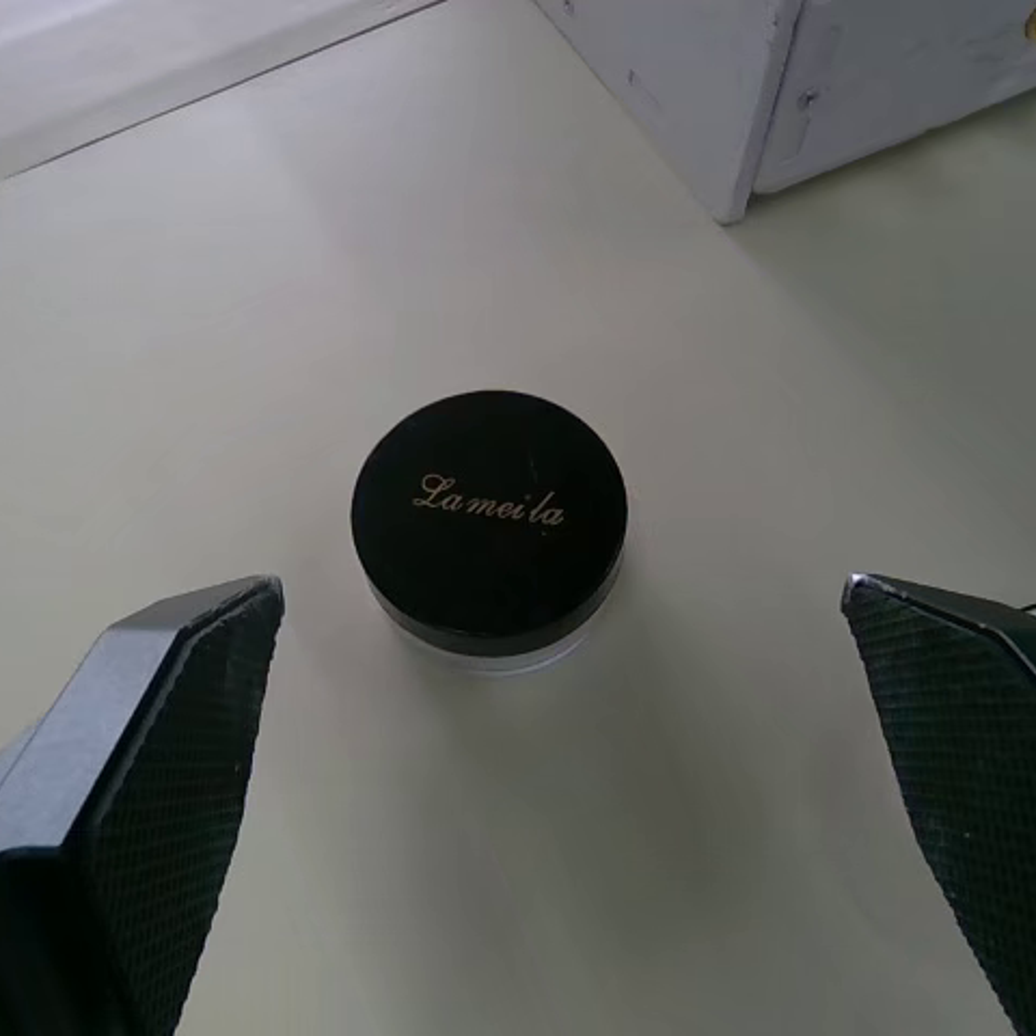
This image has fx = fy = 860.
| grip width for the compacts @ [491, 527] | 5.0 centimetres |
